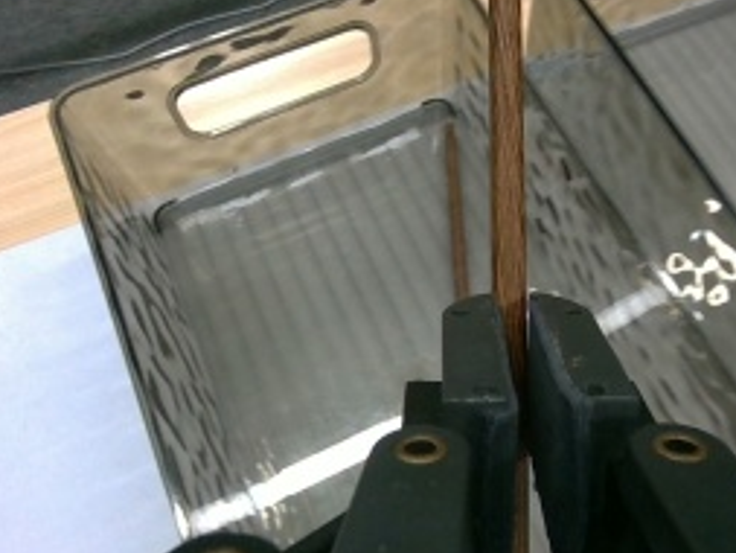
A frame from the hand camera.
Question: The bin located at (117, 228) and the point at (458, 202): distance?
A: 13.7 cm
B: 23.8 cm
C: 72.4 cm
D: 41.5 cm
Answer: A

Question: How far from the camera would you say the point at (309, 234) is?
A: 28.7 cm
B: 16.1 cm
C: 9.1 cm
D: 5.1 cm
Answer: A

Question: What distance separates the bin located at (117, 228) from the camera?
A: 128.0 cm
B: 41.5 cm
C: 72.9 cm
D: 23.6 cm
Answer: D

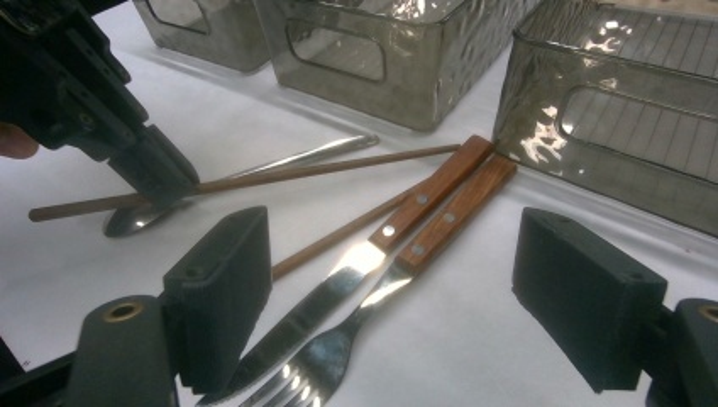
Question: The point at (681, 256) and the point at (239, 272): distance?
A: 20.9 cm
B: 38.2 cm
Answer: A

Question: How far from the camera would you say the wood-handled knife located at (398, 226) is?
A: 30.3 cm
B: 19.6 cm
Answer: B

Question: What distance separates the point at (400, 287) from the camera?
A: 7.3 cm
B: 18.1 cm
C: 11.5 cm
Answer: B

